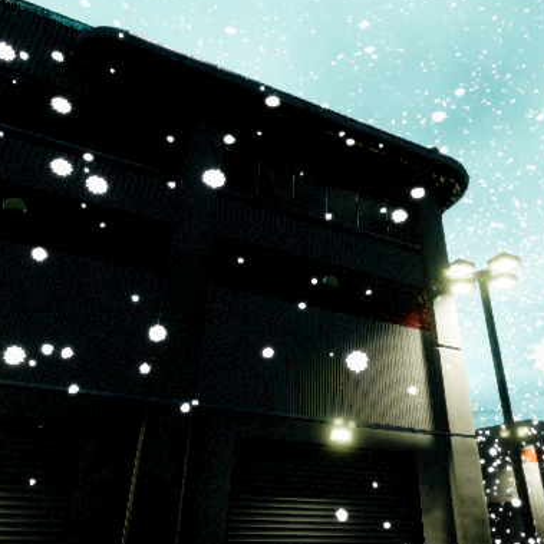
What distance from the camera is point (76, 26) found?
13.2 m

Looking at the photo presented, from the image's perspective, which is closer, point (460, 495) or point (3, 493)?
point (3, 493)

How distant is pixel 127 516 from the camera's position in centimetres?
863

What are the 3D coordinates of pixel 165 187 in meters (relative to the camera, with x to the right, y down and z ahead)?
(-2.76, -2.22, 12.22)

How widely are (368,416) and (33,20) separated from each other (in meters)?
13.9

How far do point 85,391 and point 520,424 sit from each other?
41.7m

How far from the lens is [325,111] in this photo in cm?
1402

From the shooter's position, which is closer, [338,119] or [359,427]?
[359,427]

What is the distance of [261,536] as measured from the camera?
9.81 metres

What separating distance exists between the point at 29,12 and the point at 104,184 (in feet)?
39.2

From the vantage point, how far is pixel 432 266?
14.7 metres

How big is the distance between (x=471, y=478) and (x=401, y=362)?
344 cm

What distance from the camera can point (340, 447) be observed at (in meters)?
11.3

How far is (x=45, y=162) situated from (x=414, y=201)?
11486 mm

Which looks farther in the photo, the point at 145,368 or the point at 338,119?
the point at 338,119

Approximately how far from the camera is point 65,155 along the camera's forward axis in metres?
11.5

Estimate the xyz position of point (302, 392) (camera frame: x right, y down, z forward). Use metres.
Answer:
(0.77, 2.98, 11.23)

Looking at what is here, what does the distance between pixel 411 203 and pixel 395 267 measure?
2.96 meters

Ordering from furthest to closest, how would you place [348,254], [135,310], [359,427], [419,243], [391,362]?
[419,243], [348,254], [391,362], [359,427], [135,310]

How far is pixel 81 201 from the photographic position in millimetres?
11108

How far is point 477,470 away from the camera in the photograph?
39.5 ft

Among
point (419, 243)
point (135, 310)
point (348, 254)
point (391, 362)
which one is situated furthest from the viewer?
point (419, 243)

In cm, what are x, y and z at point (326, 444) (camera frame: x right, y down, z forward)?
(134, 414, 1092)
